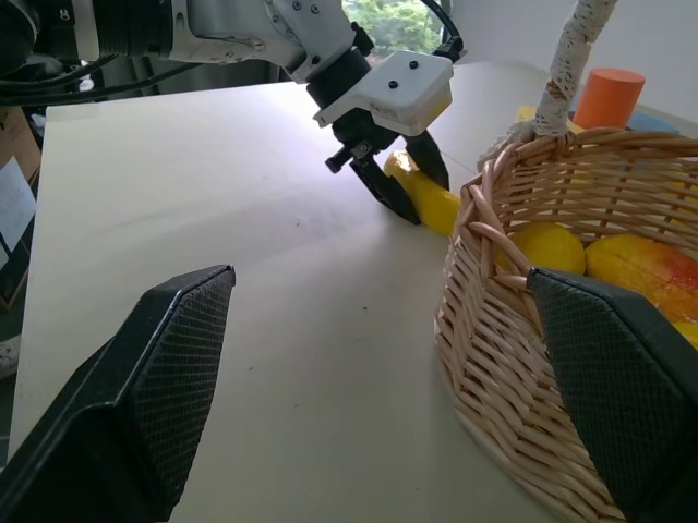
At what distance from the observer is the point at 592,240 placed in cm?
28.3

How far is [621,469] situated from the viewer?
6.8 cm

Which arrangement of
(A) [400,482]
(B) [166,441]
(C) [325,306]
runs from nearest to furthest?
(B) [166,441] < (A) [400,482] < (C) [325,306]

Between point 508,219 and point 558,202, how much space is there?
0.04 metres

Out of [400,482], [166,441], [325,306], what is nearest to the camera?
[166,441]

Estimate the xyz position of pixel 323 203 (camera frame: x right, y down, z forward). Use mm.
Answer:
(-18, -51, 377)

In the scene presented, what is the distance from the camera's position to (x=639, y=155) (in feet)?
0.83

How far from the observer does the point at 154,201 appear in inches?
14.70

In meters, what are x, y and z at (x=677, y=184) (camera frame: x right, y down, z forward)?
(0.197, -0.045, 0.251)

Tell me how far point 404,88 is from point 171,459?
24.2 centimetres

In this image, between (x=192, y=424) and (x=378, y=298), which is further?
(x=378, y=298)

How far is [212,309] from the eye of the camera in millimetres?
87

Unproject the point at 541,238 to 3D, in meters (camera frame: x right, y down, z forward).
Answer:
(0.123, -0.014, 0.267)

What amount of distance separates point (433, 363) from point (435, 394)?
0.81 inches

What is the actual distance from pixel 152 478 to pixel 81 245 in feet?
1.02

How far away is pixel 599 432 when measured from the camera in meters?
0.07

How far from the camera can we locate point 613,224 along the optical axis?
278 mm

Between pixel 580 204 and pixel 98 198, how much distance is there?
1.250 ft

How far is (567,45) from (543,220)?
0.351ft

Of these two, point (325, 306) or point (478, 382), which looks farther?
point (325, 306)

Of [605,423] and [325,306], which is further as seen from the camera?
[325,306]

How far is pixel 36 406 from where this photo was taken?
213 mm

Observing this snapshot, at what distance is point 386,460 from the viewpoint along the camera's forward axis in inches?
7.62
